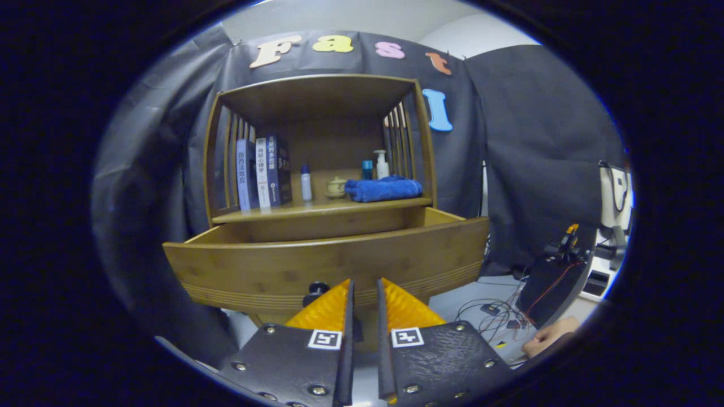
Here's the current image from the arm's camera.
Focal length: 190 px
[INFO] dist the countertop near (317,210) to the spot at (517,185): 114.8 centimeters
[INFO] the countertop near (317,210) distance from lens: 38.1 centimeters
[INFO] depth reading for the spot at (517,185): 84.0 centimeters
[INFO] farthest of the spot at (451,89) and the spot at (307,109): The spot at (451,89)
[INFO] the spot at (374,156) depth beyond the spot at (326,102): 25.6 centimeters
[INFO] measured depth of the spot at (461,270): 24.3 centimeters
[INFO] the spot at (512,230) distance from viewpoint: 96.5 centimeters
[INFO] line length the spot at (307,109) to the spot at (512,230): 139.2 centimeters
